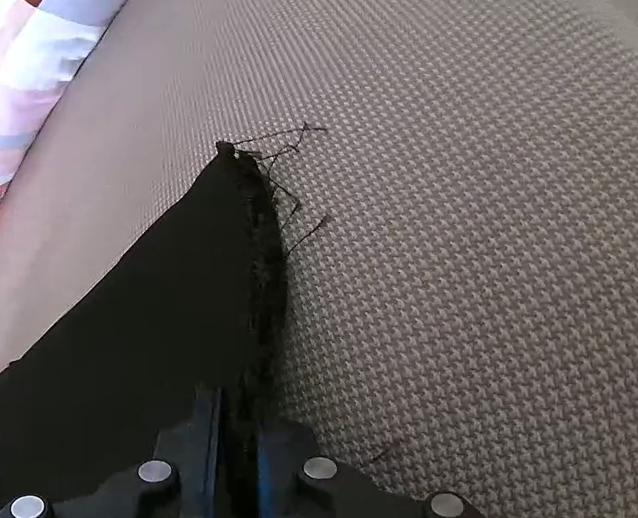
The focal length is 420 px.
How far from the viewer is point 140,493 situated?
0.065 meters

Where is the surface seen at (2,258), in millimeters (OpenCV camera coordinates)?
(-367, -6, 387)

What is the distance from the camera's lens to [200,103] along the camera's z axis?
0.179 m

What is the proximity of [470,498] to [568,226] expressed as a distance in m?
0.059

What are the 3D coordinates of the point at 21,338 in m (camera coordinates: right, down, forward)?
(-0.230, 0.061, 0.263)

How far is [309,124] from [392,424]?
0.093 metres

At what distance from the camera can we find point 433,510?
67 mm

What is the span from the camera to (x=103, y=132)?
0.256 meters

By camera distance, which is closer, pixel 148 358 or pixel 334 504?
pixel 334 504

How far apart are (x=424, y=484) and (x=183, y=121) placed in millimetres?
178

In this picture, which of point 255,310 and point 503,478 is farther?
point 255,310

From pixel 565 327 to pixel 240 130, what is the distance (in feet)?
0.423

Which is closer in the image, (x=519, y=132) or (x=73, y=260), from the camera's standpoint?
(x=519, y=132)

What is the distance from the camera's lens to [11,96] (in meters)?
0.360

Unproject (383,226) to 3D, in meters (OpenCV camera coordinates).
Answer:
(0.016, -0.008, 0.104)

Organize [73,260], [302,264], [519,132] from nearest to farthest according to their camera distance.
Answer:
1. [519,132]
2. [302,264]
3. [73,260]

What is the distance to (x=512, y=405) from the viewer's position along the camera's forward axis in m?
0.074

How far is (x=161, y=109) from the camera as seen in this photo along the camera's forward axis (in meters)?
0.205

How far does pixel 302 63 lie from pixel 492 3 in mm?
73

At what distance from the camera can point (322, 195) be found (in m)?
0.119

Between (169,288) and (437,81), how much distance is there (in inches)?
4.52

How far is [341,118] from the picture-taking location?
0.404 feet

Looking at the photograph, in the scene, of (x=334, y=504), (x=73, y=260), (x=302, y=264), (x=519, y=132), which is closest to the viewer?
(x=334, y=504)
